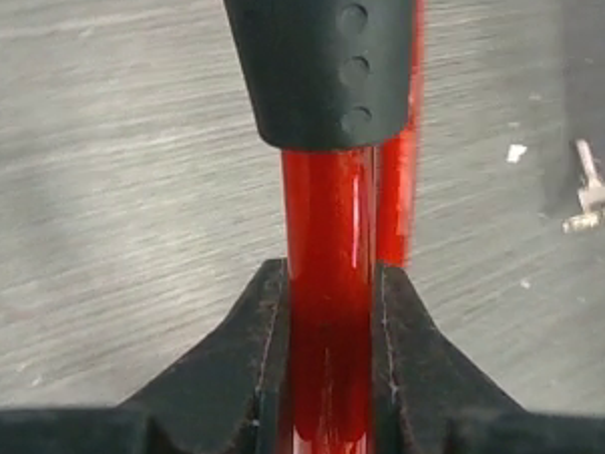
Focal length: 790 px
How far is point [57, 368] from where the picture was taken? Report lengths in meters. Roughly 0.235m.
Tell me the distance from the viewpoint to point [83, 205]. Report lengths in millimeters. Roughly 232mm.
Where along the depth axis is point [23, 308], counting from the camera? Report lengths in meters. Roughly 0.226m.
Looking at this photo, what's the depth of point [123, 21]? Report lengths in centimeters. Roughly 23.1cm.
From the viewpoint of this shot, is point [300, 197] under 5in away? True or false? True.
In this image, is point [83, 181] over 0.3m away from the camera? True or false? False.
